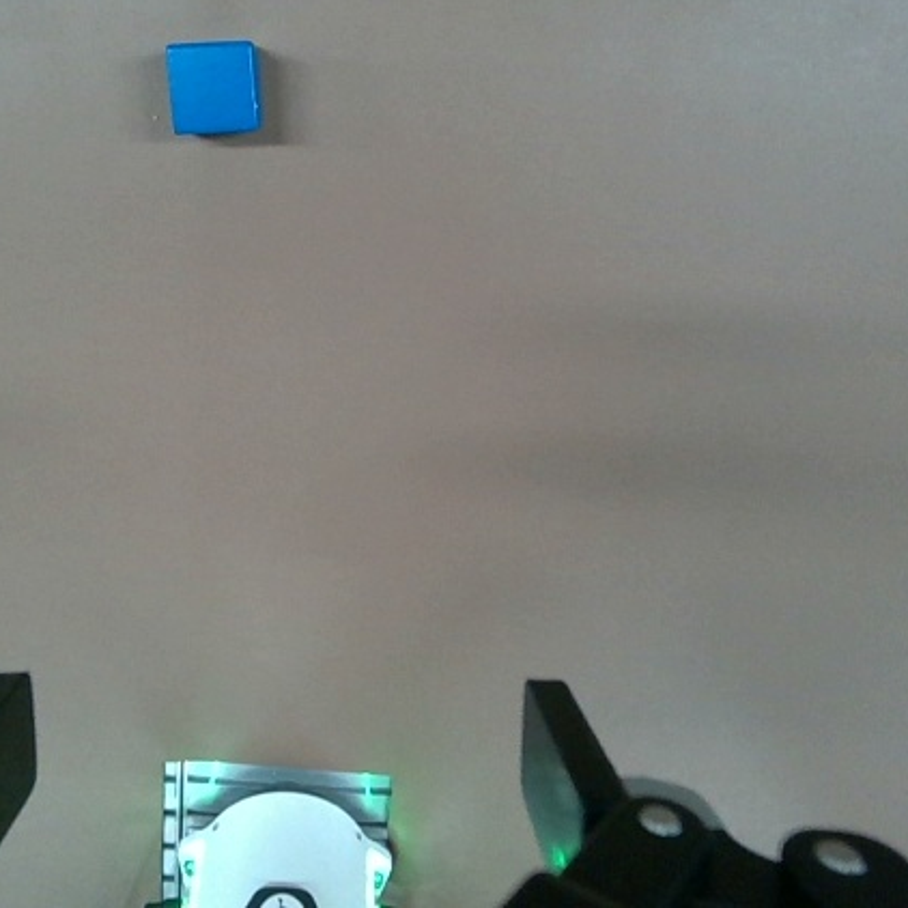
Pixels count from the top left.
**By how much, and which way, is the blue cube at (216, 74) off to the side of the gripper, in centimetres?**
Approximately 5.9 centimetres to the left.

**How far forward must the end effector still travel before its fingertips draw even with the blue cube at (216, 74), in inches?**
13.3 inches more.

